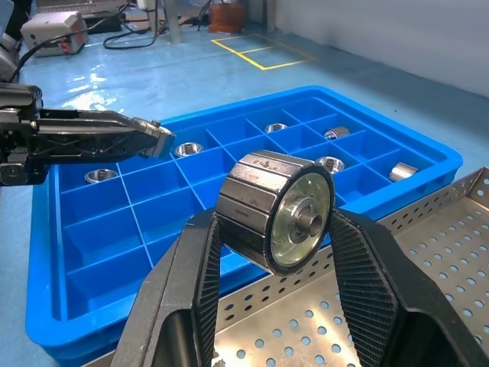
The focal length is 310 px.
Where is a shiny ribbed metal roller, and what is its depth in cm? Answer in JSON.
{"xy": [276, 200], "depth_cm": 8.6}
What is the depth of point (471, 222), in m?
0.302
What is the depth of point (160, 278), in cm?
6.6
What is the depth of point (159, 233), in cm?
28.4
